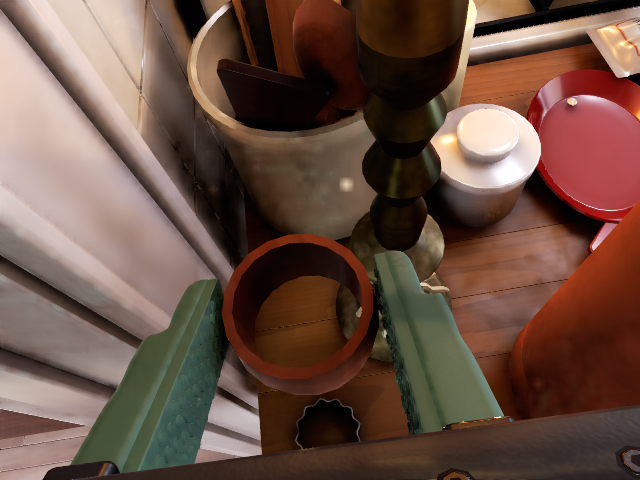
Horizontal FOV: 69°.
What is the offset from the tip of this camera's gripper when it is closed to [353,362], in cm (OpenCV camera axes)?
(1.5, 1.7, -2.1)

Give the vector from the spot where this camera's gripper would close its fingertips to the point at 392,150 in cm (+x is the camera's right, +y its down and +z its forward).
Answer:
(3.8, -5.7, 5.5)

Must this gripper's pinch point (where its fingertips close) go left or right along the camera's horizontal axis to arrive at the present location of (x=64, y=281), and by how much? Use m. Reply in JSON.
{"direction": "left", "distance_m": 0.098}

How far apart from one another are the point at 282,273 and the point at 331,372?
1.75 inches

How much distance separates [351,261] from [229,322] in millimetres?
39

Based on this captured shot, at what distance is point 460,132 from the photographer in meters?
0.397

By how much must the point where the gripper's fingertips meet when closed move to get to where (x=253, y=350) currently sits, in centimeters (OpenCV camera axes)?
(-1.5, 1.8, -0.5)

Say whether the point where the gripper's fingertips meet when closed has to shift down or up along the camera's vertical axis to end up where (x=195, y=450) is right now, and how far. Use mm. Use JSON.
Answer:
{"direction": "down", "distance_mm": 31}

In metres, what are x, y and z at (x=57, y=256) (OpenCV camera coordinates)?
(-0.098, 0.006, 0.175)

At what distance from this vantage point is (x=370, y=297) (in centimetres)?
13.2

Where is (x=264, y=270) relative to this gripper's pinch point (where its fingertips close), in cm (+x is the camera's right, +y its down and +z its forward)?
(-1.2, -0.7, -0.1)

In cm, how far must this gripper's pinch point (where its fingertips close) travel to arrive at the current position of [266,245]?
2.0

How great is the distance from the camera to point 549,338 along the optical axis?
0.959 ft

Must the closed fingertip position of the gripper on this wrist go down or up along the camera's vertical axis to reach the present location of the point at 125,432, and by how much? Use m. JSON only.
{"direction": "down", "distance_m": 0.020}

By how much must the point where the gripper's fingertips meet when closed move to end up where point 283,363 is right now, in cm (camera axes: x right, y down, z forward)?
(-2.6, 9.2, 26.3)

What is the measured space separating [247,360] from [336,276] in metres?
0.045

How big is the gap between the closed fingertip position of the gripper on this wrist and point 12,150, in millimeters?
115

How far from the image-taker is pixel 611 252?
0.718 feet

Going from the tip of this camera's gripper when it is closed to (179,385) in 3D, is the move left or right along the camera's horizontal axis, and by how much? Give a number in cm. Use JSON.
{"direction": "left", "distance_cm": 2.5}

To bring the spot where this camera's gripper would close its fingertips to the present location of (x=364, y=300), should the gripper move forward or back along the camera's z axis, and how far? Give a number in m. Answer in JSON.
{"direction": "back", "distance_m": 0.020}
